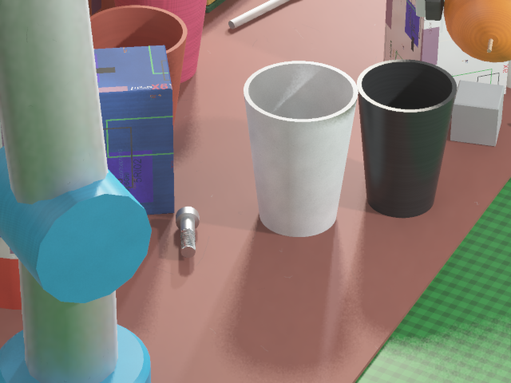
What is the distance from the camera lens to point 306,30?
5.341ft

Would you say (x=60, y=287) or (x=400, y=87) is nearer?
(x=60, y=287)

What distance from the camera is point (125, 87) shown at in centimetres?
137.2

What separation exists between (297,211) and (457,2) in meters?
0.201

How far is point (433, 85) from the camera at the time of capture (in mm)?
1417

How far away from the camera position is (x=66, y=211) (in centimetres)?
113.4

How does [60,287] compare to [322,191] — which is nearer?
[60,287]

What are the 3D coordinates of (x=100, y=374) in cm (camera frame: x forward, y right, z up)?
(122.5, -8.9, -10.6)

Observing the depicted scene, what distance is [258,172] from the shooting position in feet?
4.562

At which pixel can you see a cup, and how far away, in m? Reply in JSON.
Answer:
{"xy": [299, 147], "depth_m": 1.355}

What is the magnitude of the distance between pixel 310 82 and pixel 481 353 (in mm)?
221

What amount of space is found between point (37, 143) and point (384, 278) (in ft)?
1.070

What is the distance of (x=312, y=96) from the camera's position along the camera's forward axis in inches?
55.51

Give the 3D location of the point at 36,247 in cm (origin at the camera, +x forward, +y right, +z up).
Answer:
(114.1, -11.8, -3.0)

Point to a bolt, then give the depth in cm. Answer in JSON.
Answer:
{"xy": [187, 229], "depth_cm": 139.2}

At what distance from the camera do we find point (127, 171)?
1403 mm

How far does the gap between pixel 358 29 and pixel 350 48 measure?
28mm

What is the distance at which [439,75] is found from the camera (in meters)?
1.410

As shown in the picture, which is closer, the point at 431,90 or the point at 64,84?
the point at 64,84
